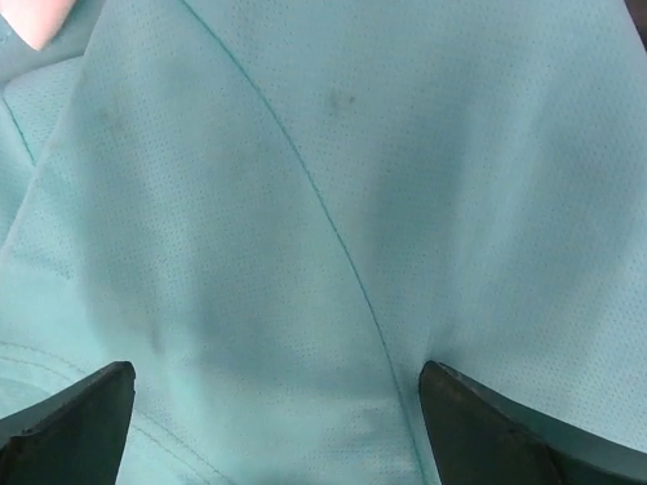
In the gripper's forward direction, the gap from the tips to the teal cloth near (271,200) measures 37 mm.
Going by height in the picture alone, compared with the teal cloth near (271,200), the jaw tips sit lower.
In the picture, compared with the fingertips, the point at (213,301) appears higher.
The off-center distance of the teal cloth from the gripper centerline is 1 mm to the left.
